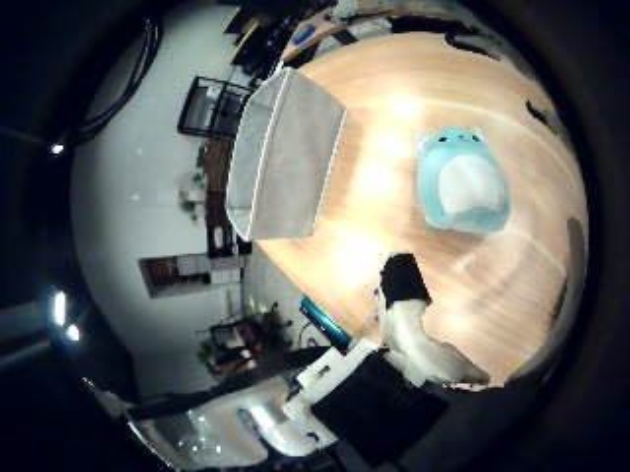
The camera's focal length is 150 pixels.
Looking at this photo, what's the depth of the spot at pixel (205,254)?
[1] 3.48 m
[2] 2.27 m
[2]

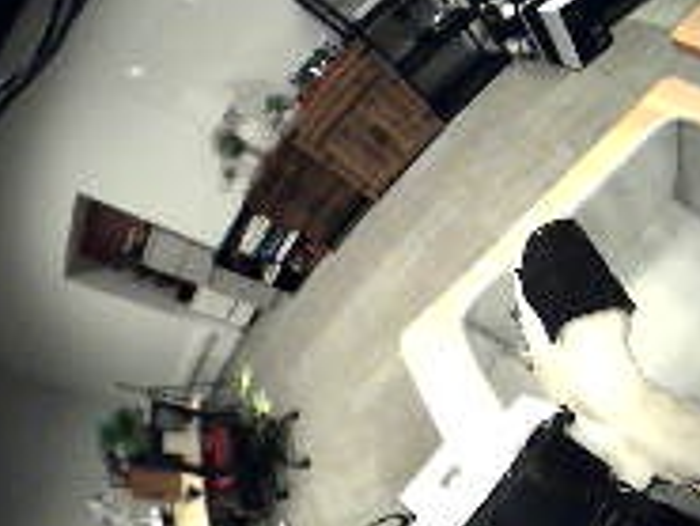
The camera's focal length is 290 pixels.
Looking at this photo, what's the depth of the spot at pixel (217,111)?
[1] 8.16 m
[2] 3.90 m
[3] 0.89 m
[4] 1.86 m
[4]

